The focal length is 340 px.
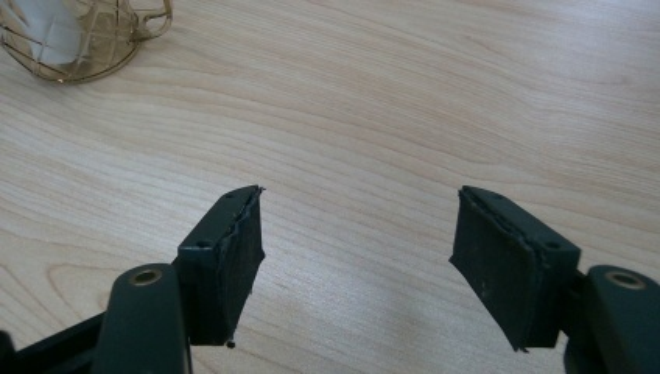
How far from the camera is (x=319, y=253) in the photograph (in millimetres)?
147

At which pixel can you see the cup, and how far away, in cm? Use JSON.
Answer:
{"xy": [78, 36], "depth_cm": 18.2}

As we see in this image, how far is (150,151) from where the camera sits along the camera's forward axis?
6.88 inches

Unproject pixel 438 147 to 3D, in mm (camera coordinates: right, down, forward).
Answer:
(57, -21, 176)

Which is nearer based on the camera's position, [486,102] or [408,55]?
[486,102]

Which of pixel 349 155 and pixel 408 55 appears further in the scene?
pixel 408 55

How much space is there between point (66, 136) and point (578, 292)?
8.92 inches

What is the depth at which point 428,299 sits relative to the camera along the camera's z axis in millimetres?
137

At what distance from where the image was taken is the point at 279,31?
8.80 inches

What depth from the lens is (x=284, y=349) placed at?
0.420 feet

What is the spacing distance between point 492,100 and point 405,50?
62 millimetres

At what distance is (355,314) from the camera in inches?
5.30

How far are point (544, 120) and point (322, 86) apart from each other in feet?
0.409

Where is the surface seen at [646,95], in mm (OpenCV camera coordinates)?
(184, -53, 195)

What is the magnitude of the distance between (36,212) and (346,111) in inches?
6.27

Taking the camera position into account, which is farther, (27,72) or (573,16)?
(573,16)

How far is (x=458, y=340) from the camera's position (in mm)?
129

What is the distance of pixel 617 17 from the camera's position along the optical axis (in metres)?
0.232
